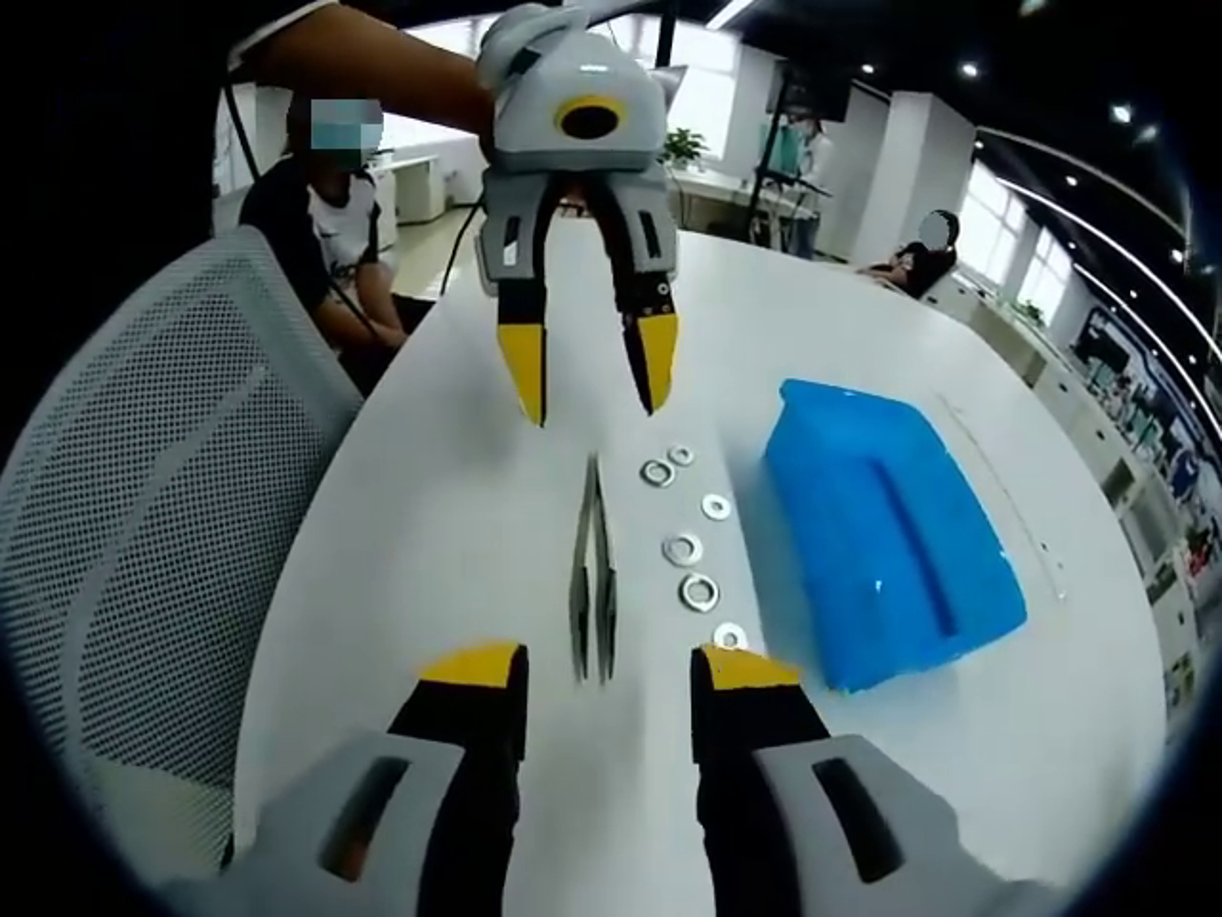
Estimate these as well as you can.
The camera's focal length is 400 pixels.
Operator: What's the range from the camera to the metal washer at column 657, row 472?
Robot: approximately 224 millimeters
